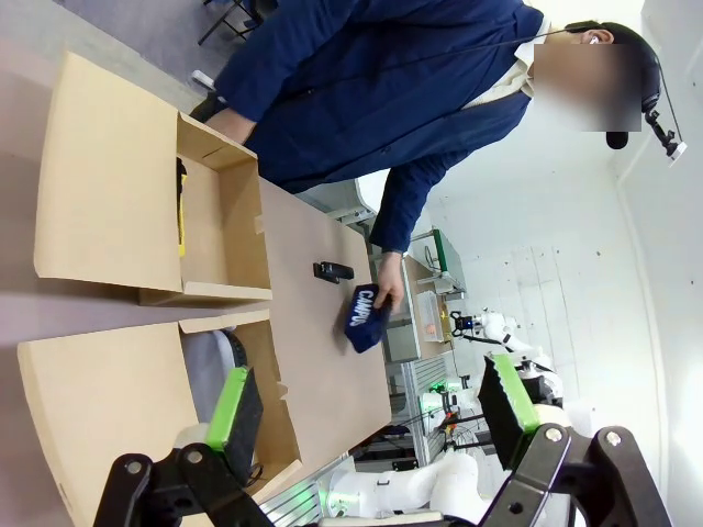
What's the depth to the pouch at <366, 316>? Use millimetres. about 971 millimetres
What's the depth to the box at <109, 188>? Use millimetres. about 345 millimetres
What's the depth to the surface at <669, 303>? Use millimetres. about 2573 millimetres
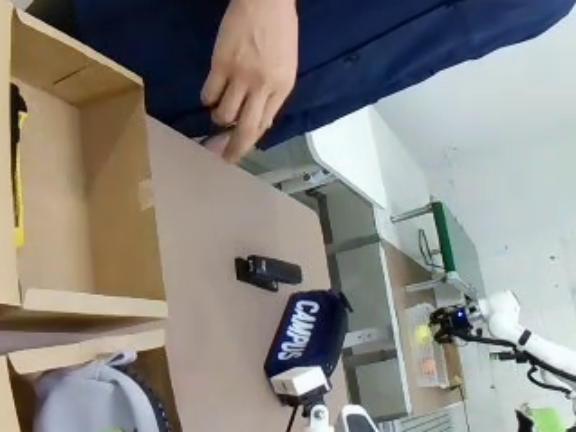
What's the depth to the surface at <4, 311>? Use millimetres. about 437 millimetres
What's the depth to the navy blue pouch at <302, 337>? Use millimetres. about 991 millimetres
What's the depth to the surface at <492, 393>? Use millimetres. about 3218 millimetres
